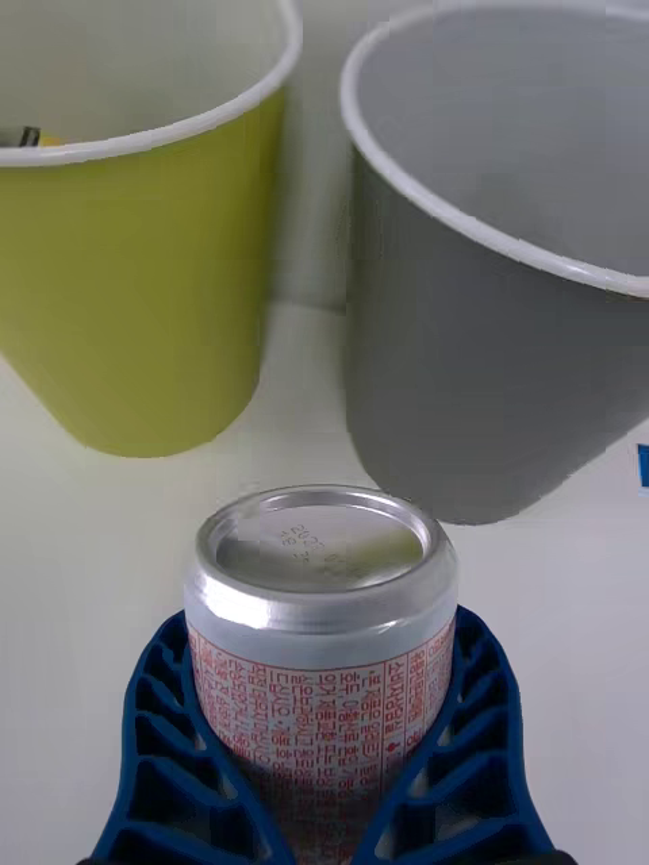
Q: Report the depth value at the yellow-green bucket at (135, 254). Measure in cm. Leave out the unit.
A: 20.6
